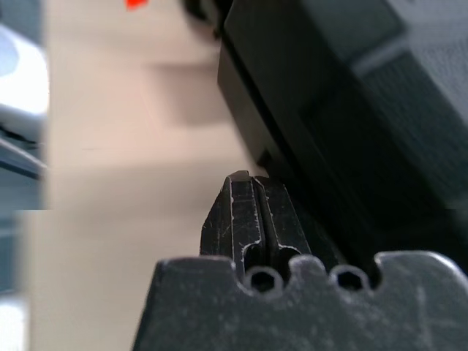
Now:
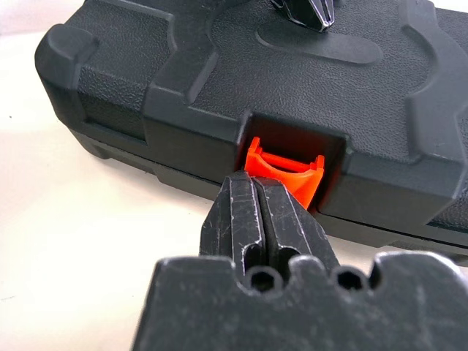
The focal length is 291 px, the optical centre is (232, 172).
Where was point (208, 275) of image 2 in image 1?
on the gripper
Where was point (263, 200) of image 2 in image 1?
on the gripper
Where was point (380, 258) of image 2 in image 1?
on the gripper
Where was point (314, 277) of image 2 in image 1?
on the gripper
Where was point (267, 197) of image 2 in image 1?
on the gripper
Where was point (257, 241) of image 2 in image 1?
on the gripper
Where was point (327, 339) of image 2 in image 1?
on the gripper
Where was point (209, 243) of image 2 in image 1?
on the gripper
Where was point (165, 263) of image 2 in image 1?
on the gripper
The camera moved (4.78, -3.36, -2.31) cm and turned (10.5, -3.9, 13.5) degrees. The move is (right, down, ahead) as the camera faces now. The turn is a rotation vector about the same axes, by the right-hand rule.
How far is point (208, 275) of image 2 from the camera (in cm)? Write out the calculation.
In image 1: it moves with the camera, so can't triangulate
Depth ≈ 4.0 cm
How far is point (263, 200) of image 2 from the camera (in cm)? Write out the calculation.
In image 1: it moves with the camera, so can't triangulate
Depth ≈ 8.1 cm
